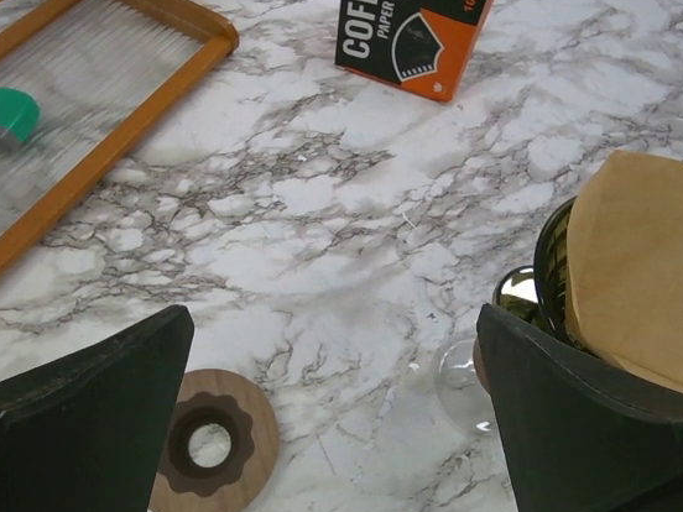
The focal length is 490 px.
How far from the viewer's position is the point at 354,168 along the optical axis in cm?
47.2

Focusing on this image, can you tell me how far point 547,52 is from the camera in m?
0.572

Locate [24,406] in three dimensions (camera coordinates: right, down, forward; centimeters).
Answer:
(-5.0, 2.4, 7.7)

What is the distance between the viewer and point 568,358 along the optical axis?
0.098m

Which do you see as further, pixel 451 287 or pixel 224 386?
pixel 451 287

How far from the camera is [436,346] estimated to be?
0.400m

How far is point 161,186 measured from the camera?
44.6 centimetres

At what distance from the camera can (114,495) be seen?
0.340ft

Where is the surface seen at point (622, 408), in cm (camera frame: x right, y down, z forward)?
(4.2, 2.3, 7.1)

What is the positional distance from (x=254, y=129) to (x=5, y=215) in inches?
9.03

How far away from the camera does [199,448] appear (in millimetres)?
351

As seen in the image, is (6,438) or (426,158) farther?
(426,158)

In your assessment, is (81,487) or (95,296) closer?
(81,487)

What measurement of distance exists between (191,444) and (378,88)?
15.34 inches

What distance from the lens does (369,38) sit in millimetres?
488

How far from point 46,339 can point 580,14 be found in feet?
2.287

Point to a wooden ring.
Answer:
(209, 447)

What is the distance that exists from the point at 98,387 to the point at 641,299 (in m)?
0.175
